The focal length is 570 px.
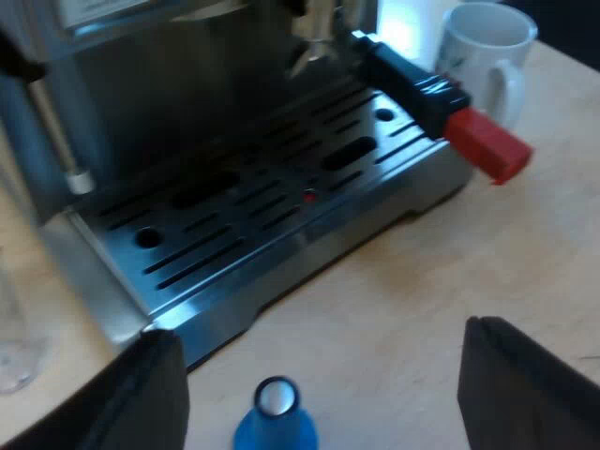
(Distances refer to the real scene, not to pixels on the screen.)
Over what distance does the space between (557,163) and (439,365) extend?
25.9cm

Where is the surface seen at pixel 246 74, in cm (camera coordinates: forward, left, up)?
(43.3, 4.7, 12.5)

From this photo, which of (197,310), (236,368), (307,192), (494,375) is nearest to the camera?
(494,375)

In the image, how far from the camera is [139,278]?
359 mm

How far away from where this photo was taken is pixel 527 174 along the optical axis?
0.527m

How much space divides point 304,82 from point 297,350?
0.226m

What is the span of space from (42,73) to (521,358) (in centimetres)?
30.5

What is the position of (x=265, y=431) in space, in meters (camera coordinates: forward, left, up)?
(0.301, 0.022, -0.101)

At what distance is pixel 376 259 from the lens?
45.3 cm

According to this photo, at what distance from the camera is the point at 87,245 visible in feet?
1.237

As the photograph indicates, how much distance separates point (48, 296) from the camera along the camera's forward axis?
1.363 feet

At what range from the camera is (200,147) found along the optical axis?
1.456 ft

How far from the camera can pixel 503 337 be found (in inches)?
4.07

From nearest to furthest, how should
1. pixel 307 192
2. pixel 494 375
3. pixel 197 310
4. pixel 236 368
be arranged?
pixel 494 375 → pixel 197 310 → pixel 236 368 → pixel 307 192

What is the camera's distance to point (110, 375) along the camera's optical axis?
0.312ft

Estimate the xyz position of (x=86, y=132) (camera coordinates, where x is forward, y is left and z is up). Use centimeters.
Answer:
(36.8, 14.2, 6.9)

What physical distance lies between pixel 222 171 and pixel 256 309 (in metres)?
0.113

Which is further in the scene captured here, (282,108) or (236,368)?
(282,108)

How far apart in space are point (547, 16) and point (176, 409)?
1188 mm

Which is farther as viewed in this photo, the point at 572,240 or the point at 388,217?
the point at 572,240

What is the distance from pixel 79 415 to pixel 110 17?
0.178m

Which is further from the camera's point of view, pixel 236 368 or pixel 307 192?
pixel 307 192

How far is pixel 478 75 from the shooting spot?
1.661ft
